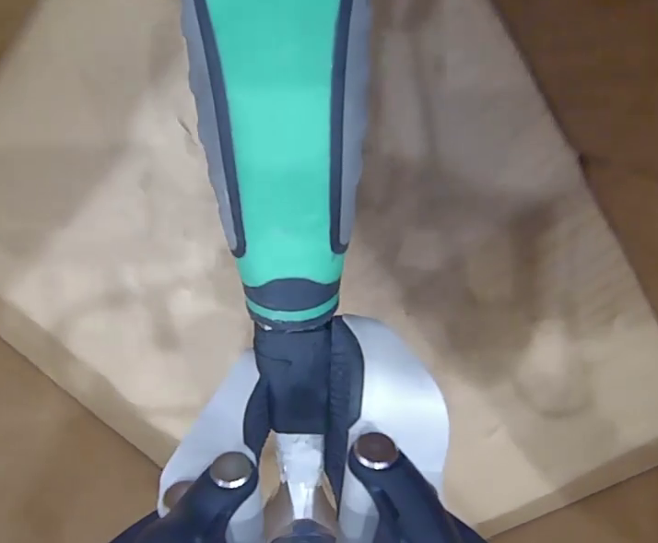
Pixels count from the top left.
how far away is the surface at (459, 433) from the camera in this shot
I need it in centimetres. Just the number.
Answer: 19.8
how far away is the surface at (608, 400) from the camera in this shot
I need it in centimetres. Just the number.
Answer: 19.1
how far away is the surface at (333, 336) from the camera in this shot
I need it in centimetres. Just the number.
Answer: 11.2
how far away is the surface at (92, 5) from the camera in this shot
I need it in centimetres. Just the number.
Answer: 15.2
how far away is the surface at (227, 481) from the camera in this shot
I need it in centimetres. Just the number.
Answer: 7.8
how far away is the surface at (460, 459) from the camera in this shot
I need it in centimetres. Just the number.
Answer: 20.3
